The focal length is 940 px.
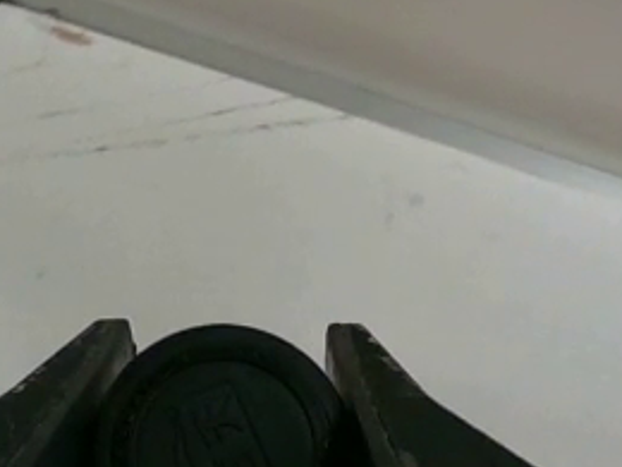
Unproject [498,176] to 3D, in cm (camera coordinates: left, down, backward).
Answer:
(-11.4, -3.5, -57.7)

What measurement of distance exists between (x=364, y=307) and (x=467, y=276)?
0.210 feet

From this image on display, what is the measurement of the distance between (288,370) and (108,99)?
49.1cm

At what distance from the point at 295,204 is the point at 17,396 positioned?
44.7cm

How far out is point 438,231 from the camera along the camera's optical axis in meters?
0.55

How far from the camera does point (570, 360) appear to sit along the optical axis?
514mm

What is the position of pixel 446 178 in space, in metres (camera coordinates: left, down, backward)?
(-0.081, -0.033, -0.573)

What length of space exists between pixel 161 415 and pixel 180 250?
419mm

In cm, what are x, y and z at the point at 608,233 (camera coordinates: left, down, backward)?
(-17.6, 0.0, -56.2)

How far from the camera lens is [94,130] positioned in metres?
0.57

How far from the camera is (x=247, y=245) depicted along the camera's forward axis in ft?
1.75

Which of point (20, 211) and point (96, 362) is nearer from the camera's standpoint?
point (96, 362)

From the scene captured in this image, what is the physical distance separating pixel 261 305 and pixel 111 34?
226 millimetres

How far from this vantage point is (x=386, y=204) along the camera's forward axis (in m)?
0.56

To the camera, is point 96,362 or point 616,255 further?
point 616,255

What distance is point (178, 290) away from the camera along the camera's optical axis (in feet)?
1.69

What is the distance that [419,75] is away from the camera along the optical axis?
601 millimetres

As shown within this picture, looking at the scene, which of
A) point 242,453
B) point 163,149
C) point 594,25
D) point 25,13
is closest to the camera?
point 242,453

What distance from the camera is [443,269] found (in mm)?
537

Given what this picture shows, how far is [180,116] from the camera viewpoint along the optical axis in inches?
22.79

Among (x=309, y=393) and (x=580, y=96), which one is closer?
(x=309, y=393)

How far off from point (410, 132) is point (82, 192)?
0.21 m

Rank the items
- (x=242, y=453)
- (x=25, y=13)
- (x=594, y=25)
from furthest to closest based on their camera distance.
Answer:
(x=25, y=13)
(x=594, y=25)
(x=242, y=453)
